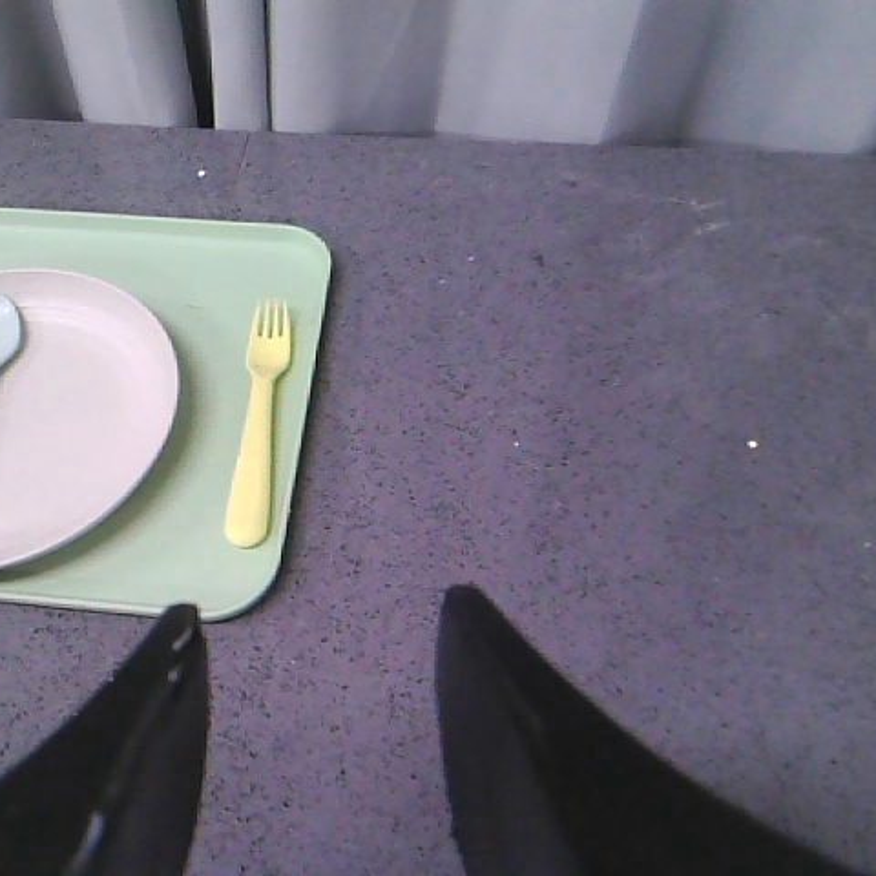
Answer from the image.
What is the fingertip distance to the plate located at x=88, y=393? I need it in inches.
16.3 in.

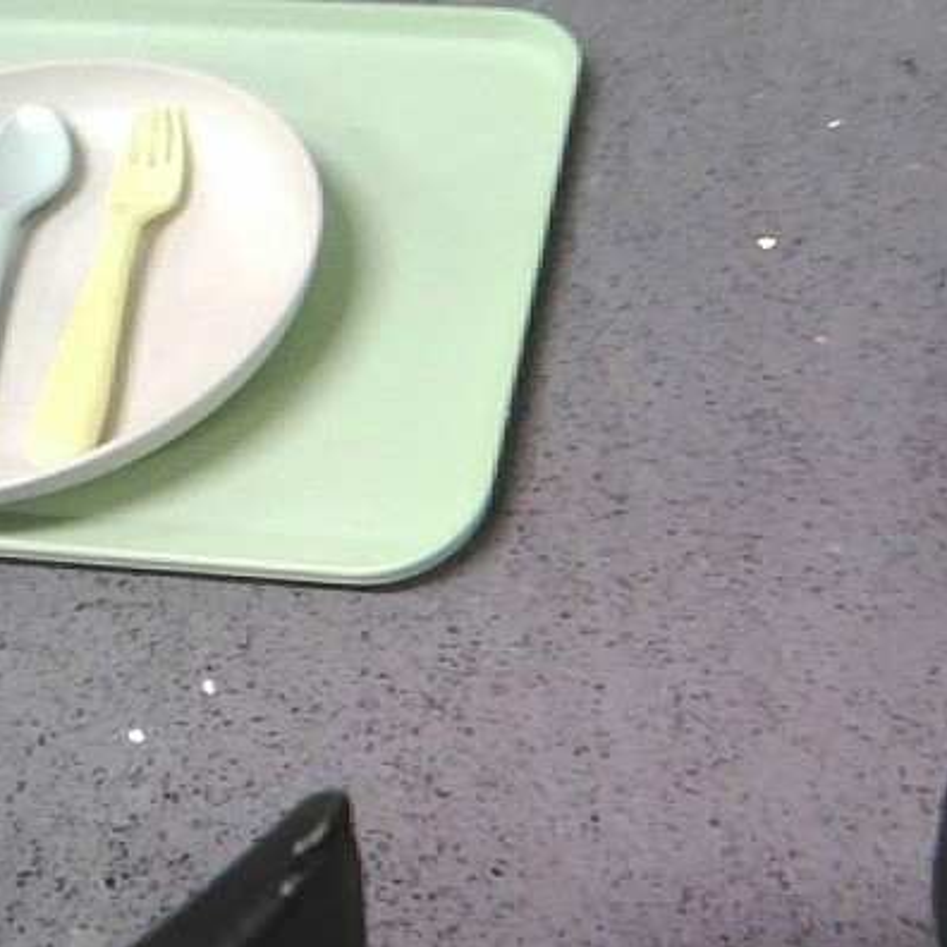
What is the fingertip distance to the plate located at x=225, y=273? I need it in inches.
13.5 in.

